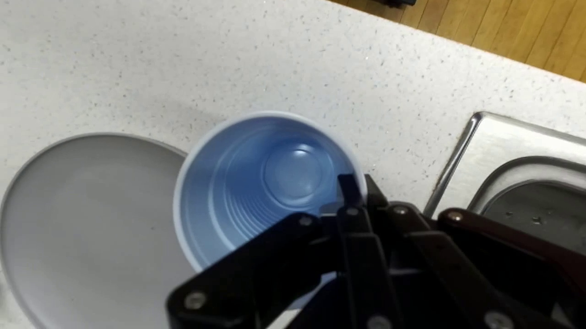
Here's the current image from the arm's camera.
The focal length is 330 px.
<question>Estimate the distance from the camera to point [254, 61]. Use millimetres.</question>
<answer>281</answer>
<question>What is the distance between the camera and point [389, 140], in millimetres?</question>
<answer>286</answer>
<question>How far from the camera would you say point [146, 69] is, in millimetres?</question>
<answer>292</answer>
<question>Find the distance between point [426, 120] and the camera. Use millimetres.</question>
<answer>279</answer>
